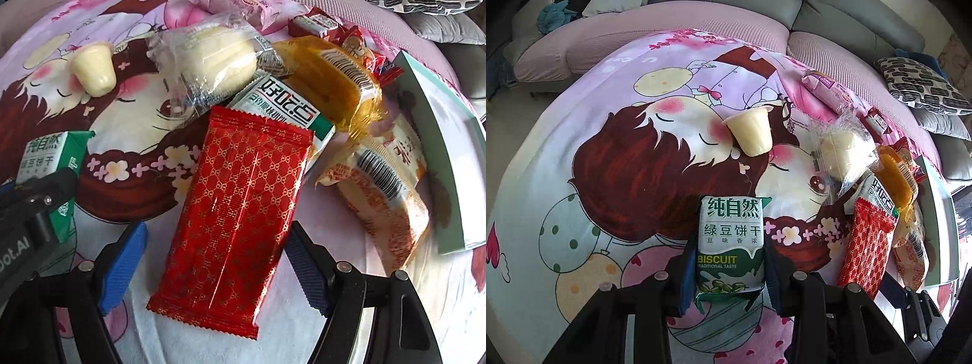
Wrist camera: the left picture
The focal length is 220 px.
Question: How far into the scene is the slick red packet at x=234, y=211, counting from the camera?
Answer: 10 cm

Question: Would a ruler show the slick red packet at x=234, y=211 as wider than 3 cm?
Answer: yep

